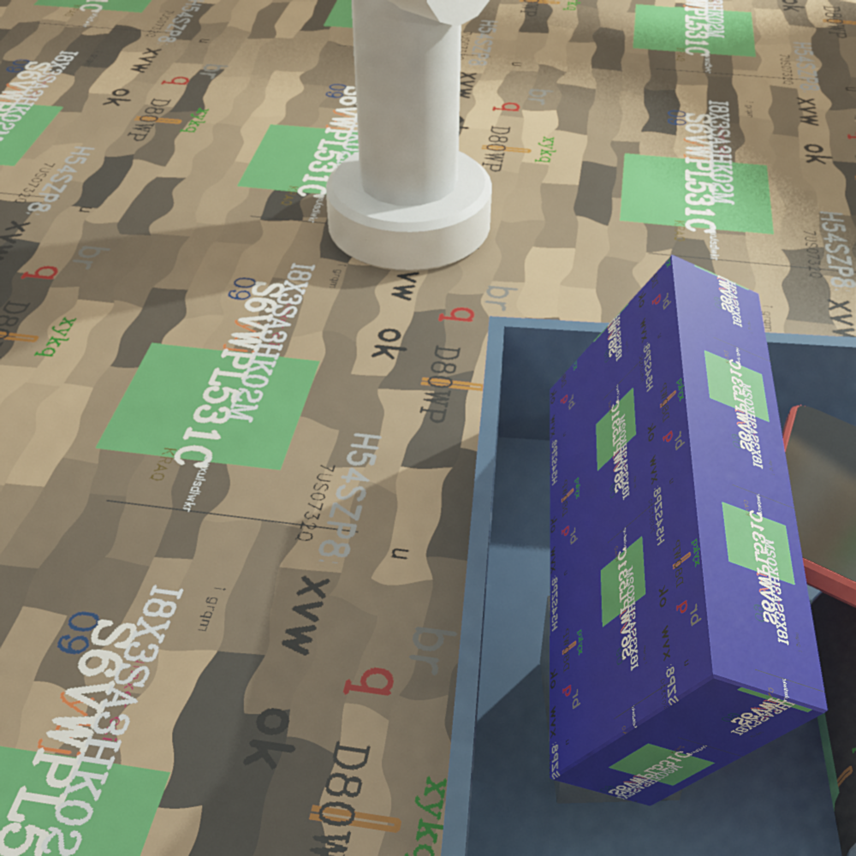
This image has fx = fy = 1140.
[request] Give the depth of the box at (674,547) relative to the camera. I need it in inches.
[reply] 14.0 inches
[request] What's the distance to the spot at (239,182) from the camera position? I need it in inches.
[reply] 30.3 inches
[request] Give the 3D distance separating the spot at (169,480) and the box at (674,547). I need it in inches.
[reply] 11.6 inches
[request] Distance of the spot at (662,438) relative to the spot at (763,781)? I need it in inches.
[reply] 6.1 inches
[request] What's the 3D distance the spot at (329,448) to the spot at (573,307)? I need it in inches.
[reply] 7.1 inches
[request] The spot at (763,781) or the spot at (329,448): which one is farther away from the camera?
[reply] the spot at (329,448)
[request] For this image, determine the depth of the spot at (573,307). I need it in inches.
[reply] 26.4 inches
